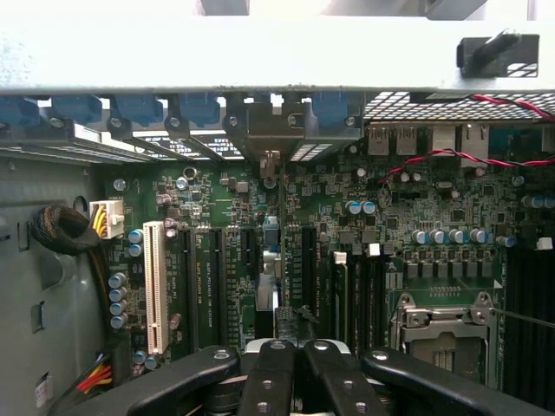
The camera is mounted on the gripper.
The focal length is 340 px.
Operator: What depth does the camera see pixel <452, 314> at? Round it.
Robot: 24cm.
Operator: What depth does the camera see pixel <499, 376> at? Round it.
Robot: 24cm.
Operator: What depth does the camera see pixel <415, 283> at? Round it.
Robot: 24cm.
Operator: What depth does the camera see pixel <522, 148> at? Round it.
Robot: 23cm.
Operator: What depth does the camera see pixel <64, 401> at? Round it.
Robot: 18cm.
